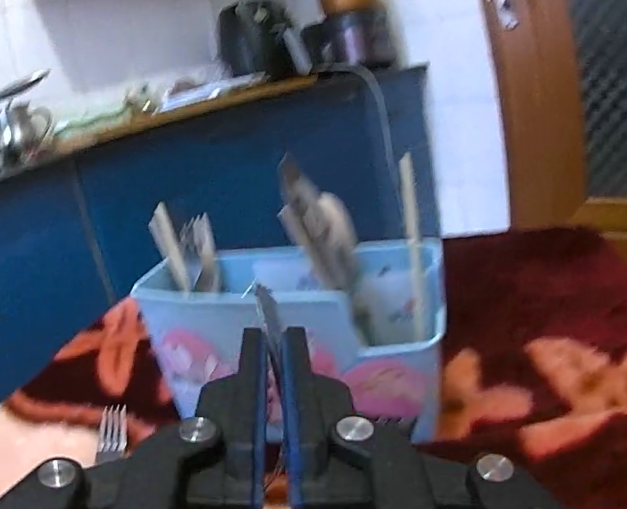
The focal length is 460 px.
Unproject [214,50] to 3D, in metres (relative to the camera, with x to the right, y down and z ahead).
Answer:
(-0.335, -0.709, 1.445)

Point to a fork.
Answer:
(265, 305)

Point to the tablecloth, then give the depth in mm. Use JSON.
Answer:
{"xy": [566, 379], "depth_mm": 281}

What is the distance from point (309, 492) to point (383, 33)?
61.40 inches

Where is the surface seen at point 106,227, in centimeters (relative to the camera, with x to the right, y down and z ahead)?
(-38.0, -4.8, 78.1)

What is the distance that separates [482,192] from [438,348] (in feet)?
4.76

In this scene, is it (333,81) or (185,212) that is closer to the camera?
(185,212)

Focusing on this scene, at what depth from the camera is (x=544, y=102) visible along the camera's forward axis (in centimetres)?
120.3

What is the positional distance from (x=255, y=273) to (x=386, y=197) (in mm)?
1165

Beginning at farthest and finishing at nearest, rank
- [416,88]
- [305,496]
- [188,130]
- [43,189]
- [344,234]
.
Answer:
[416,88] > [188,130] > [43,189] > [344,234] > [305,496]

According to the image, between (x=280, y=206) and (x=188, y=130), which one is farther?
(x=280, y=206)

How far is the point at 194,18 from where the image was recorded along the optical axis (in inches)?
53.79

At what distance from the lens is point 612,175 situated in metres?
1.17

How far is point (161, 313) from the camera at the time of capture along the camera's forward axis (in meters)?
0.27

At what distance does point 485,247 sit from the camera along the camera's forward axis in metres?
0.49

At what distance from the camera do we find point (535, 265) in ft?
1.42

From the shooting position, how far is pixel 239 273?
1.033 feet

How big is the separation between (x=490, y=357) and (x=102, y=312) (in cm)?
71.4

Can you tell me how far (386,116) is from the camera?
1.35 meters

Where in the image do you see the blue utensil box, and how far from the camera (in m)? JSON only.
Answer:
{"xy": [406, 364], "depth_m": 0.240}
